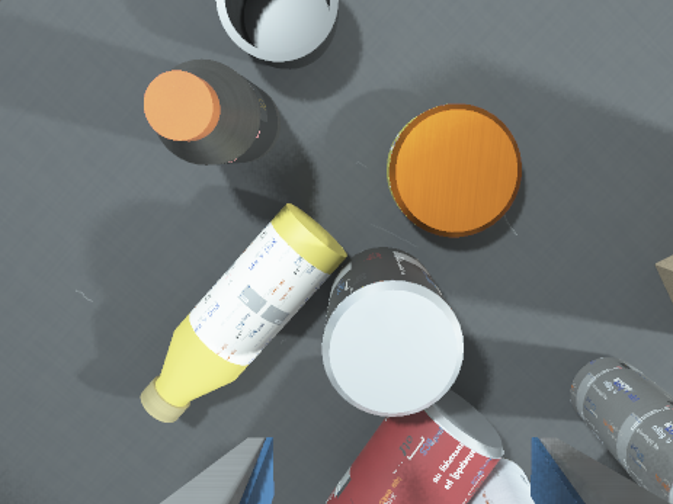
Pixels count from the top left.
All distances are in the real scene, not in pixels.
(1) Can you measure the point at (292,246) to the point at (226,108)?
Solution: about 4 inches
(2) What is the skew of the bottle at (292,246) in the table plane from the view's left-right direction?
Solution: about 48°
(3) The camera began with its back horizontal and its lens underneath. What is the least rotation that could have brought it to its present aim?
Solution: about 10°
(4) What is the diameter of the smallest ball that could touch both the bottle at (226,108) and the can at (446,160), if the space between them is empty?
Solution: about 3 inches
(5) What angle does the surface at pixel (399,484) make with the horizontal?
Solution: about 30°
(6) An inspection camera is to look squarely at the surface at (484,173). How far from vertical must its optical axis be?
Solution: about 0°
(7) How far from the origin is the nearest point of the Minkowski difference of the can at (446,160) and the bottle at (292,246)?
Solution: about 2 inches
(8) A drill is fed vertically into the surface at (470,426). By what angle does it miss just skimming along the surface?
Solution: about 0°
